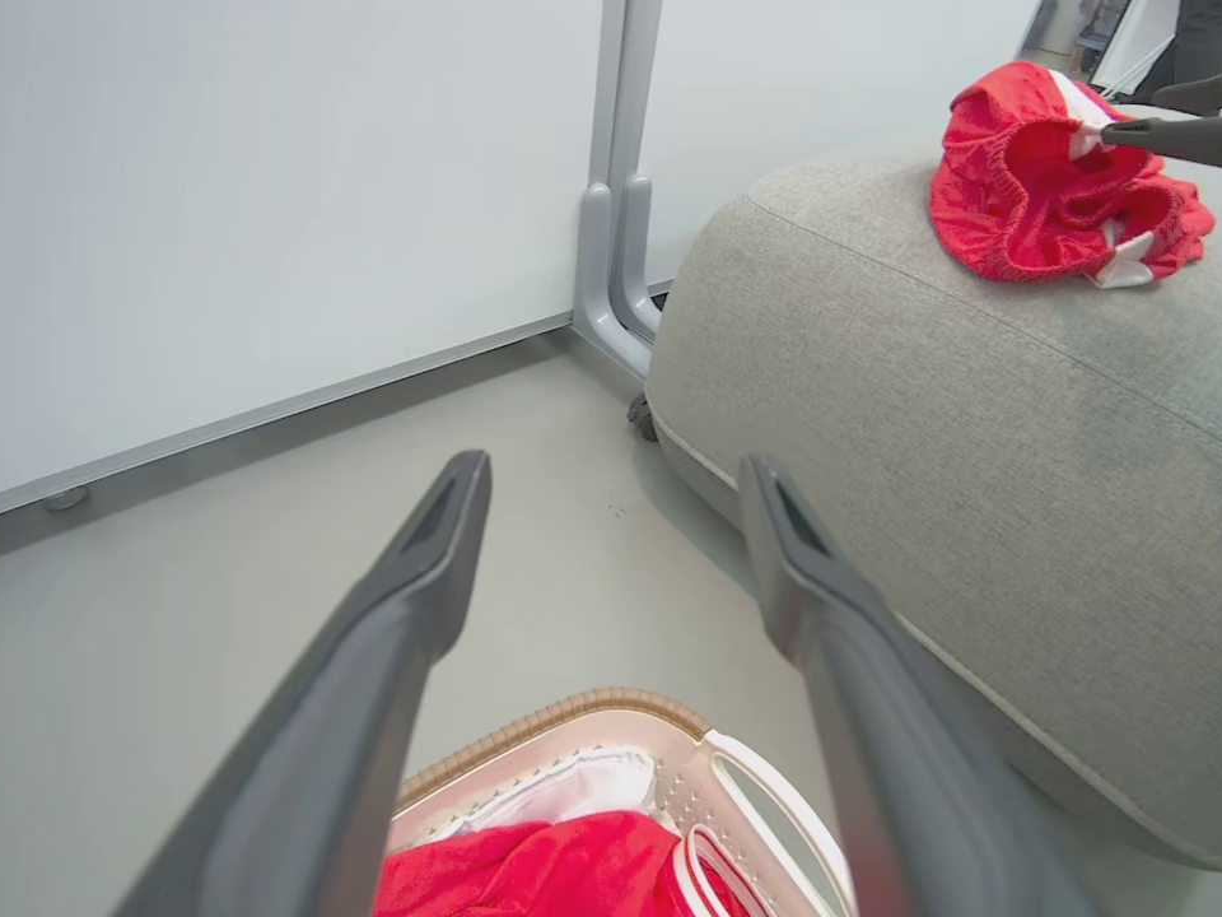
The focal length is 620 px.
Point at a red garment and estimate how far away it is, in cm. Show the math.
Location: (1057, 205)
Edges: (944, 154), (1213, 222)
Apparent size = √((1213 − 944)² + (222 − 154)²) = 277 px
Actual size ≈ 17.6 cm
Distance from the camera = focal length × actual size ÷ apparent size = 620 × 17.6 ÷ 277 = 39.4 cm
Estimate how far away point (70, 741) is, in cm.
45.0
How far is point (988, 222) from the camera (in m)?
0.382
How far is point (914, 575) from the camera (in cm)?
43.5
